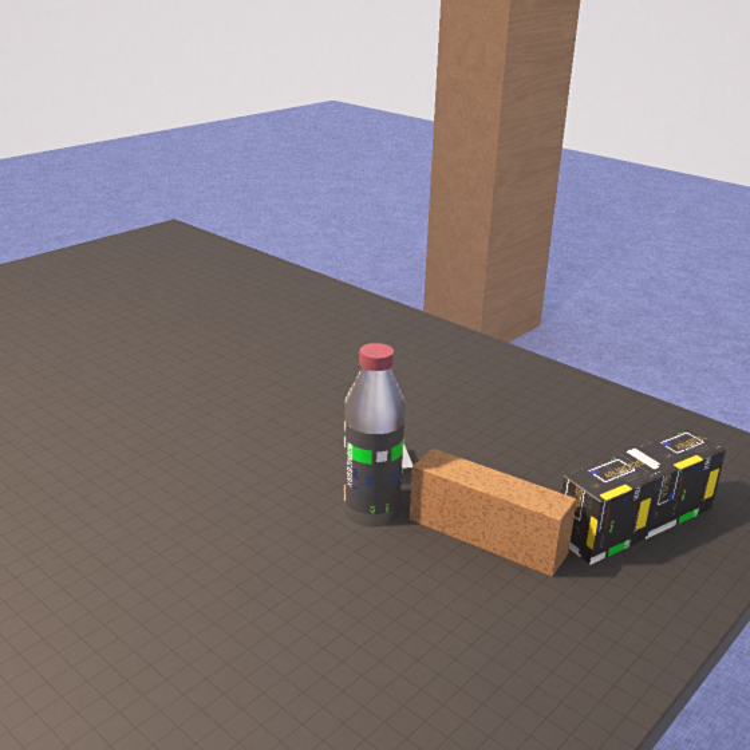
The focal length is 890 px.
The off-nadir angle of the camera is 62 degrees.
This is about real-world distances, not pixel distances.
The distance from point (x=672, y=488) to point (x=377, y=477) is 28 centimeters.
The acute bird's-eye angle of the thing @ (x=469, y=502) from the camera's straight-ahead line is 58 degrees.
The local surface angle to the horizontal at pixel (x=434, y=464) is 0 degrees.
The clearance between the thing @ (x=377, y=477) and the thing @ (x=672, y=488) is 15 centimeters.
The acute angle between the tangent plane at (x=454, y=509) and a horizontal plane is 90 degrees.
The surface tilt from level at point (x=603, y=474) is 0 degrees.
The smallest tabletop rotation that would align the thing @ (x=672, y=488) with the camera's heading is 57 degrees.
